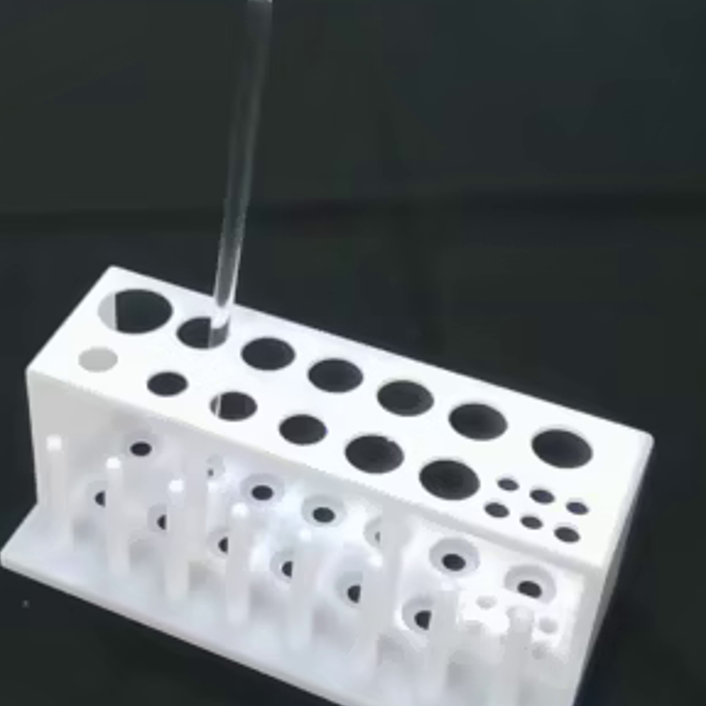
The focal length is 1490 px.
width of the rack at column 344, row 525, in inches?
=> Around 5.2 inches, I'd say.
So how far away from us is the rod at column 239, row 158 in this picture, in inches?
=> Looks like 21.0 inches.
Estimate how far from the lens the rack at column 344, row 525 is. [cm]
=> I'd say 55.2 centimetres.
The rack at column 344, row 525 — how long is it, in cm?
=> That's around 23.0 centimetres.
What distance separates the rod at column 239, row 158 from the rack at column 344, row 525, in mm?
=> ~141 millimetres
